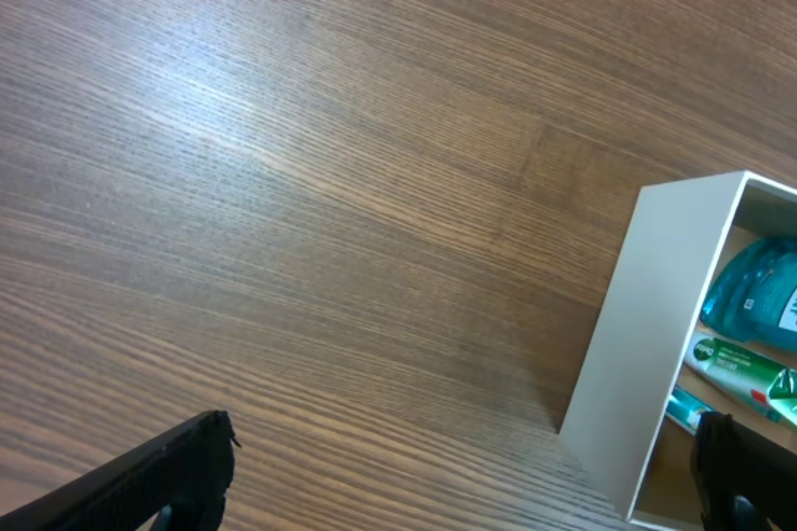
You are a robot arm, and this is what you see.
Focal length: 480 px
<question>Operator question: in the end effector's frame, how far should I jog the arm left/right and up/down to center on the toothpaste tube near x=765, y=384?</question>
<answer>Right 0.164 m / down 0.099 m</answer>
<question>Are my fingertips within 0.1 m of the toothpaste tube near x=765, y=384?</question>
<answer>Nope</answer>
